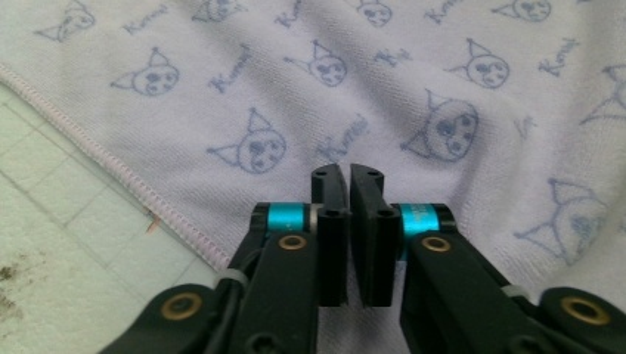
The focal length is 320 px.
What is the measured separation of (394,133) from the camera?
0.115 metres

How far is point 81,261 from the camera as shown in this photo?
4.27 inches

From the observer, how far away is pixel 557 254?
90 millimetres

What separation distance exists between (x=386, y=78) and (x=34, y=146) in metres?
0.146

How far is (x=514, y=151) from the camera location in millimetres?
104

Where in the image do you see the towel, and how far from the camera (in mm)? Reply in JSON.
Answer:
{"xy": [412, 73], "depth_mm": 129}

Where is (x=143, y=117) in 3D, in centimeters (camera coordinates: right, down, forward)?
(-7.2, -2.5, 13.5)

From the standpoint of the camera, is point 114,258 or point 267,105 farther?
point 267,105

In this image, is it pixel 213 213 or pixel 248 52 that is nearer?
pixel 213 213

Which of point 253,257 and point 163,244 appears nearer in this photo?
point 253,257

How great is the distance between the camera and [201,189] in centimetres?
12.0

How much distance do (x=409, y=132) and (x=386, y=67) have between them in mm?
35

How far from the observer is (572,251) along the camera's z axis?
91 millimetres

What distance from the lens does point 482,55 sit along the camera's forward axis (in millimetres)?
148

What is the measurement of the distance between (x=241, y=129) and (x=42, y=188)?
0.259 feet

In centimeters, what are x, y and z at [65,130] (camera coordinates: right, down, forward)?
(-10.4, -2.0, 13.4)

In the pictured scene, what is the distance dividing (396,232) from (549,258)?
0.051 metres

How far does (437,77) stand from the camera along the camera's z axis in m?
0.128
